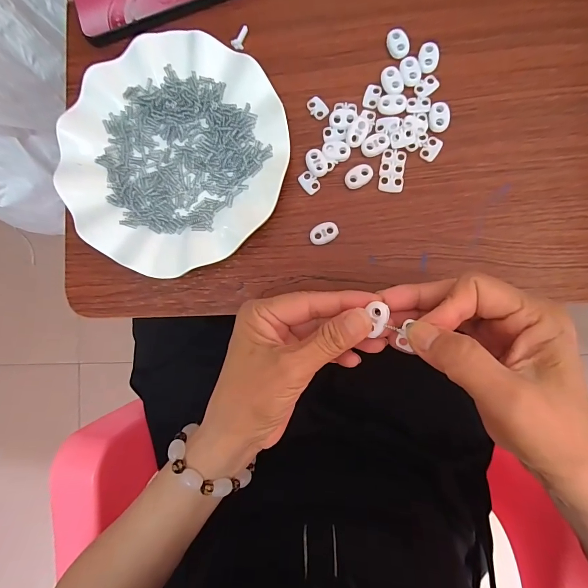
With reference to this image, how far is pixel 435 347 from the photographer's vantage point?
0.182 metres

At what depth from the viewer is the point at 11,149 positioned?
0.533 meters

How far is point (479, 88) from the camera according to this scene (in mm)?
270

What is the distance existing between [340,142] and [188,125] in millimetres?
128

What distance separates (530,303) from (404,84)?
0.648 ft

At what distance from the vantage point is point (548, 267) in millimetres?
260

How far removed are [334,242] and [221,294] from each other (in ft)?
0.337

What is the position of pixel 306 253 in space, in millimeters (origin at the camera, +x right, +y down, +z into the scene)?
(10, -32, 278)

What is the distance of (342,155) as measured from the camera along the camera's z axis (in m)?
0.276

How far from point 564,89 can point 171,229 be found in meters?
0.326

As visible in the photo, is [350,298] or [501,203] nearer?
[350,298]

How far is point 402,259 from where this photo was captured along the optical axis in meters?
0.272

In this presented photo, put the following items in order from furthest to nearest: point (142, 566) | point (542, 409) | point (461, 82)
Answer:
point (461, 82)
point (142, 566)
point (542, 409)

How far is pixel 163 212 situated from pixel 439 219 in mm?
223

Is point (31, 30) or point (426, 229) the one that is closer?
point (426, 229)

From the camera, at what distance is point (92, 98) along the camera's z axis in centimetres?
28.7

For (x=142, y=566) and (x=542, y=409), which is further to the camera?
(x=142, y=566)

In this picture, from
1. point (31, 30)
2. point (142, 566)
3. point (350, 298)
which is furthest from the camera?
point (31, 30)

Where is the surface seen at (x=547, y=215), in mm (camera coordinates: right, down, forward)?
(191, -59, 261)

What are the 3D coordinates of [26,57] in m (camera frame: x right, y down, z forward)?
(-0.374, -0.331, 0.483)

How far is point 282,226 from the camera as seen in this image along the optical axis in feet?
0.932

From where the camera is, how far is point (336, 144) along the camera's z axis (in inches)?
10.85

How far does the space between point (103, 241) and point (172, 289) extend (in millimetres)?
65
